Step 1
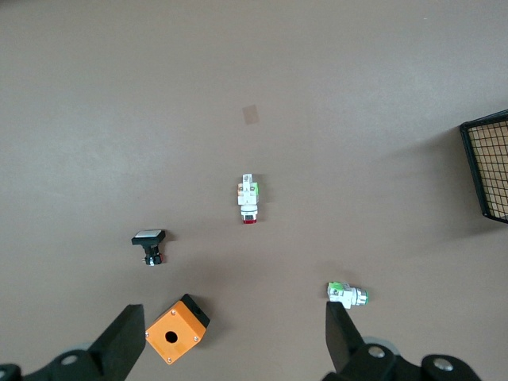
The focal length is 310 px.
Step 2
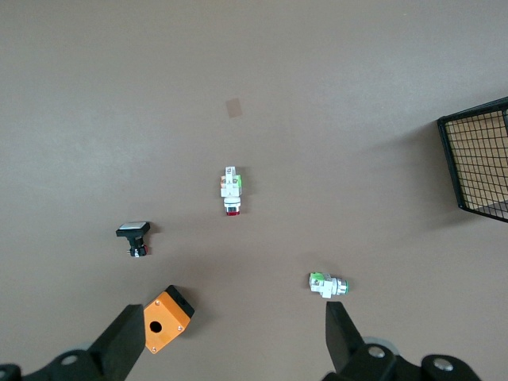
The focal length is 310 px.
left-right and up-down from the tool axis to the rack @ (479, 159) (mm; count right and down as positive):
[+331, -87]
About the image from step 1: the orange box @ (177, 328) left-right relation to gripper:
left
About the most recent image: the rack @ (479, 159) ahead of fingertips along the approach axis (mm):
285
